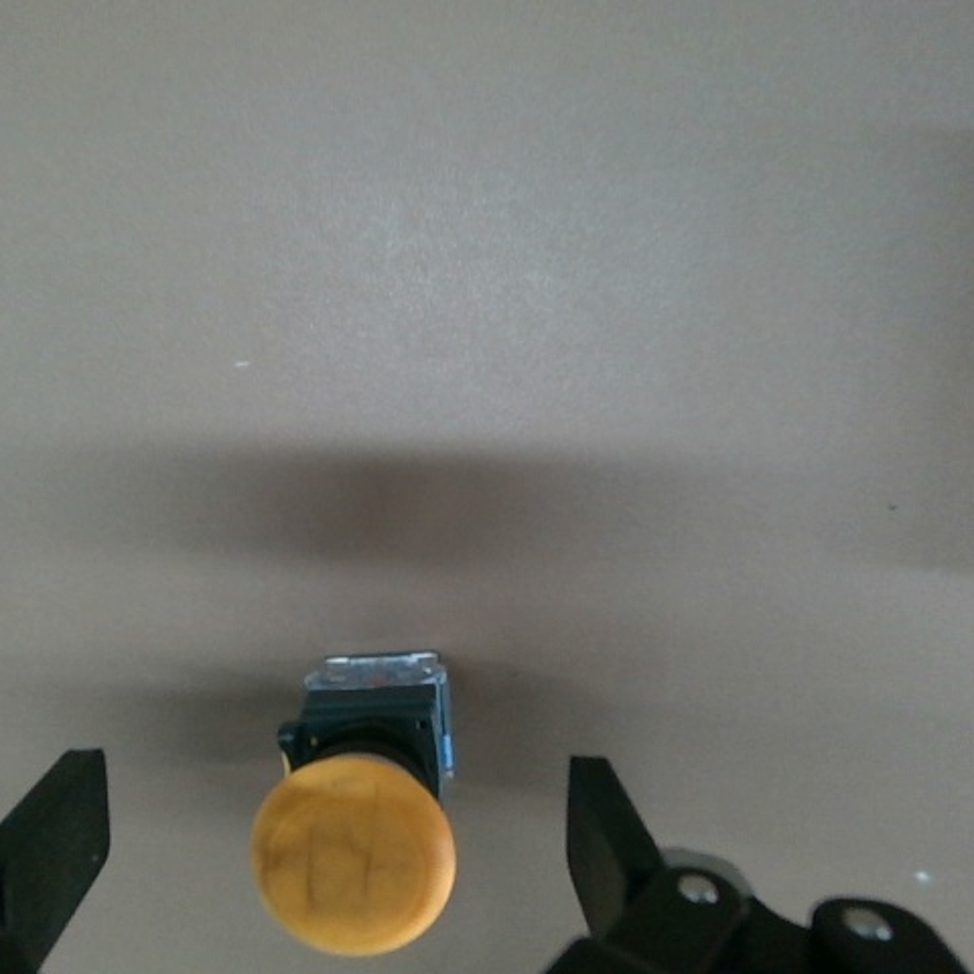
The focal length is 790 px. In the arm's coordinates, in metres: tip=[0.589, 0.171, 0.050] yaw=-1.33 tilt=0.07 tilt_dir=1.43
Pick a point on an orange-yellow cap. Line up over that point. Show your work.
Orange-yellow cap: pixel (354, 855)
Where the gripper would land: (345, 776)
Gap right in the picture ≈ 0.004 m
Gap up in the picture ≈ -0.004 m
Picture right, in the arm's axes = (cos(yaw), sin(yaw)) = (cos(-1.33), sin(-1.33)) = (0.238, -0.971)
Picture up, in the arm's axes = (-sin(yaw), cos(yaw)) = (0.971, 0.238)
Move = gap right · picture right + gap up · picture up = 0.004 · (0.238, -0.971) + (-0.004) · (0.971, 0.238) = (-0.003, -0.005) m
Target = tip + move = (0.589, 0.171) + (-0.003, -0.005) = (0.586, 0.166) m
Distance to move = √((-0.003)² + (-0.005)²) = 0.006 m
Lined up before moving (within 0.02 m)? 0.006 < 0.02, so yes
